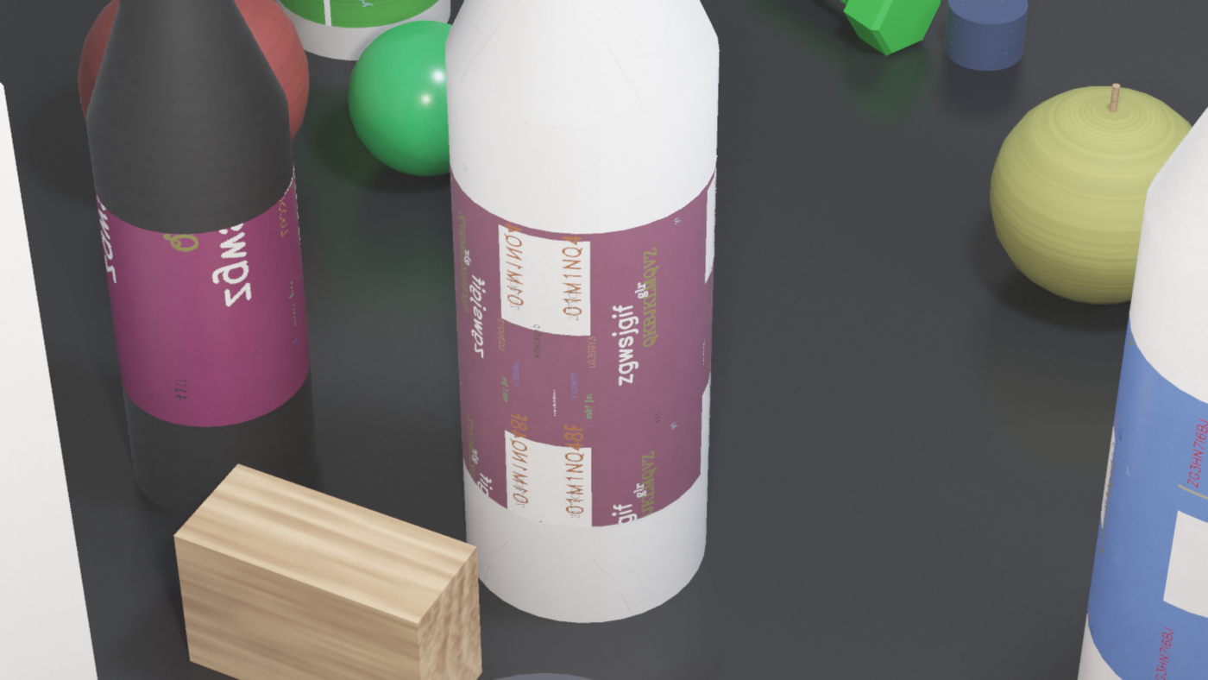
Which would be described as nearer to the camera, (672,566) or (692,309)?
(692,309)

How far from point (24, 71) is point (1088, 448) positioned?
44.3 cm

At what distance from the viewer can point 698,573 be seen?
921mm

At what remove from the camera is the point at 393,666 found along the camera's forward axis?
84.7 centimetres

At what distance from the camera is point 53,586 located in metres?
0.72

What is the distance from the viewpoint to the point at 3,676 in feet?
2.40

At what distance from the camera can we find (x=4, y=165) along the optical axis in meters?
0.65

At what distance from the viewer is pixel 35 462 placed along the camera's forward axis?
700 mm

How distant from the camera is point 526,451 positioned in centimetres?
86.5

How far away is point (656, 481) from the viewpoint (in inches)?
34.47

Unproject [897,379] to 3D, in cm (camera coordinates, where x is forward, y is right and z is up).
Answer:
(99.4, 9.9, -1.3)

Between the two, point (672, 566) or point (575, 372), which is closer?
point (575, 372)

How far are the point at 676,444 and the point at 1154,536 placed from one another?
0.501ft

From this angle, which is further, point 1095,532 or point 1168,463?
point 1095,532

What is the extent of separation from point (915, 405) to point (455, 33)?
25.0 centimetres

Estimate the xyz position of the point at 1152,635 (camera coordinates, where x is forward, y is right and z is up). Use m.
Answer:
(0.810, 0.151, -0.081)

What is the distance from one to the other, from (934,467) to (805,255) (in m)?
0.12
